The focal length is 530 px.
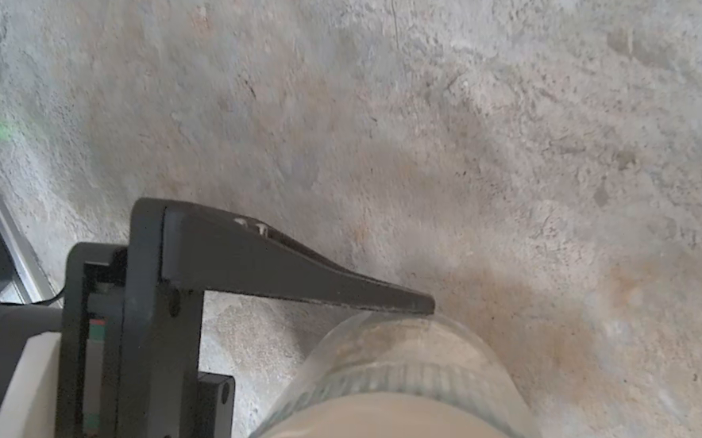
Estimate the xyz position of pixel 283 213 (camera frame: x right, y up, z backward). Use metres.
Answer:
(-0.030, 0.001, -0.248)

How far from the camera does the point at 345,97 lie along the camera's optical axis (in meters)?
0.227

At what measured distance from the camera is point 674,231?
0.173 meters

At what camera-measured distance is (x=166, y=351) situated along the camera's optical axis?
15.4 centimetres

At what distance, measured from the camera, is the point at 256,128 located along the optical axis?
25.0 cm

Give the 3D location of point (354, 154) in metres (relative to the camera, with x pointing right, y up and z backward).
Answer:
(0.002, 0.024, -0.228)

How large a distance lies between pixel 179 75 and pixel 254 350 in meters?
0.129

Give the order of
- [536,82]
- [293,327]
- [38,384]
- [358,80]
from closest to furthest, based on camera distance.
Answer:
[38,384], [536,82], [358,80], [293,327]

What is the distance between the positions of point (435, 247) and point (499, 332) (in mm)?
40

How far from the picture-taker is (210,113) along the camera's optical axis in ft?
0.859

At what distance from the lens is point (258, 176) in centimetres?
25.3

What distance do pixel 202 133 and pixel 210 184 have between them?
0.075ft

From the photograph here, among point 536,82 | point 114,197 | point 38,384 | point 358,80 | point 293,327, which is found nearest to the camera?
point 38,384

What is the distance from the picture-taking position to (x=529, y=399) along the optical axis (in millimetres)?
201

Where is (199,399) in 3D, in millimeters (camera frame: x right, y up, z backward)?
(-52, -59, -184)

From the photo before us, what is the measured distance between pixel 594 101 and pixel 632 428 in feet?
0.362

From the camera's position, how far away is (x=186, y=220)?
5.62 inches

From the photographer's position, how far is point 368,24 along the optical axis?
0.718 feet

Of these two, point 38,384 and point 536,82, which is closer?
point 38,384

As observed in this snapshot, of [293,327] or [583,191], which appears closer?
[583,191]

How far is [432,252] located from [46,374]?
0.137 meters

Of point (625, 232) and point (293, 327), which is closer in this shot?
point (625, 232)

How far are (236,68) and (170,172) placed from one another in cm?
6.3
